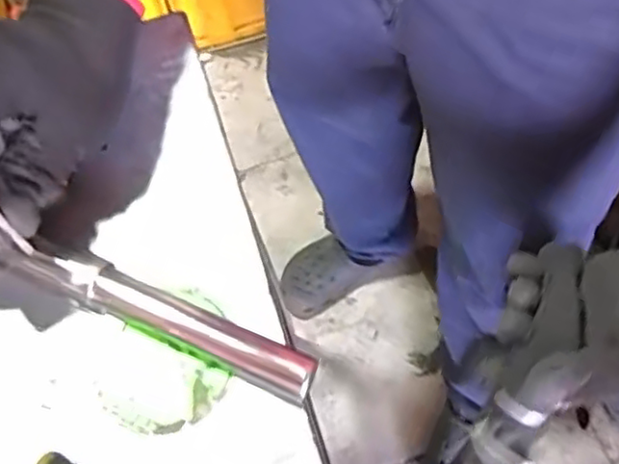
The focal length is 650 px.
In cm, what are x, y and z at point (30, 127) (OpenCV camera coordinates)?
(-13.0, -5.0, 30.0)

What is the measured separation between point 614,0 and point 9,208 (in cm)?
37.5

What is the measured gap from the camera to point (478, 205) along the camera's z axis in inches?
25.68

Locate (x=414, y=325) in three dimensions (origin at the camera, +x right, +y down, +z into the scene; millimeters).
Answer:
(189, 158, 1220)

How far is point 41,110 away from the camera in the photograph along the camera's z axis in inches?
11.63

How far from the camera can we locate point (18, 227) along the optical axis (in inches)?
11.55

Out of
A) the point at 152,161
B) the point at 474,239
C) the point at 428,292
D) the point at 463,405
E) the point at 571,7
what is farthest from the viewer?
the point at 428,292

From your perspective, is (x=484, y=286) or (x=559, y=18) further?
(x=484, y=286)

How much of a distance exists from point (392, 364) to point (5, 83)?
1.002 metres

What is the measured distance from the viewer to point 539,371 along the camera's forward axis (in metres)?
0.443

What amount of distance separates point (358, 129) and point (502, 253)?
8.52 inches

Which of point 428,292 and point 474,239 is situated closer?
point 474,239

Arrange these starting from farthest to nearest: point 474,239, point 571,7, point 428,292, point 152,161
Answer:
1. point 428,292
2. point 474,239
3. point 571,7
4. point 152,161

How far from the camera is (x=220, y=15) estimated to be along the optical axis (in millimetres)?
1457

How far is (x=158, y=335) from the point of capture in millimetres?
320

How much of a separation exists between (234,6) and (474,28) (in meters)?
1.122

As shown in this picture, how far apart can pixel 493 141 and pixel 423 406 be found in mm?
678

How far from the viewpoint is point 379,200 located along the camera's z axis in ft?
3.214

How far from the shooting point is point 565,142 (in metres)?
0.534

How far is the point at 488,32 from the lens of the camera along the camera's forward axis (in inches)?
17.47

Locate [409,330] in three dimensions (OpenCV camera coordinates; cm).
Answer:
(18.0, 16.6, 121.7)

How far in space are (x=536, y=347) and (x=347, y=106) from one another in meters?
0.331
